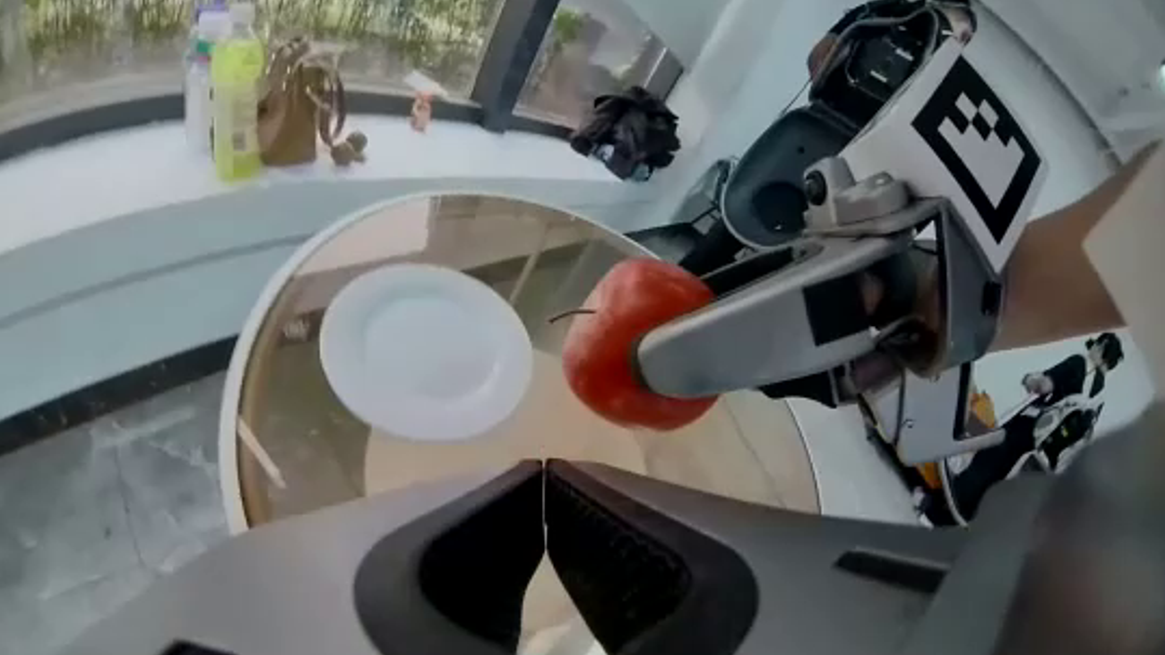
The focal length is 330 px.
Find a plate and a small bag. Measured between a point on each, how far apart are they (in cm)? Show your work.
Plate: pixel (422, 359), depth ~ 21.8 cm
Small bag: pixel (290, 115), depth ~ 35.6 cm
Difference in the image plane ~ 41.6 cm
Depth difference = 35.6 - 21.8 = 13.8 cm
Distance = sqrt(difference in the image plane**2 + depth difference**2) = sqrt(41.6**2 + 13.8**2) = 43.8 cm
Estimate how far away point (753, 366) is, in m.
0.089
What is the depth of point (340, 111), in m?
0.439
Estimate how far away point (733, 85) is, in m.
1.179
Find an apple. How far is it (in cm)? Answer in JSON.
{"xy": [621, 342], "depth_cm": 11.8}
